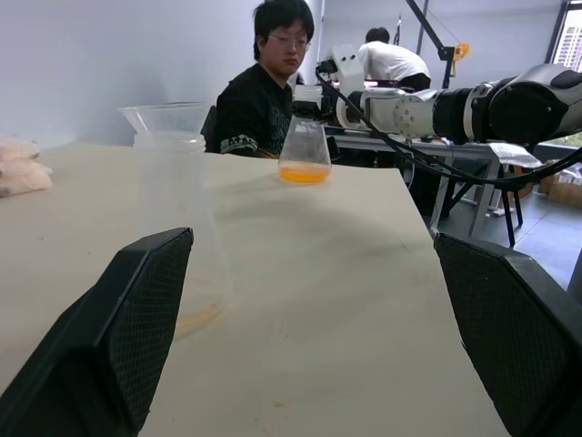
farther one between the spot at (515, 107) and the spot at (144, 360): spot at (515, 107)
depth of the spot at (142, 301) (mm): 69
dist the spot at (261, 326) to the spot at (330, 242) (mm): 162
